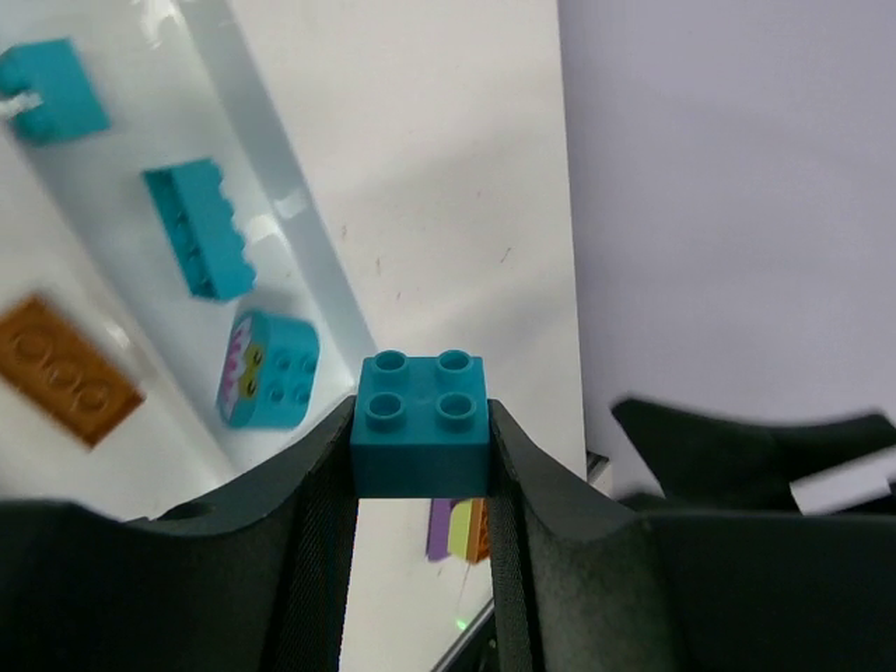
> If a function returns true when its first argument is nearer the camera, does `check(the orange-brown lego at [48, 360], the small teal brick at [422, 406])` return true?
no
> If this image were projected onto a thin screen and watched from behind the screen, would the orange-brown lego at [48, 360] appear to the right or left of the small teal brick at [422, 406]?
right
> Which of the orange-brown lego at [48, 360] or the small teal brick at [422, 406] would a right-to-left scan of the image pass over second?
the orange-brown lego
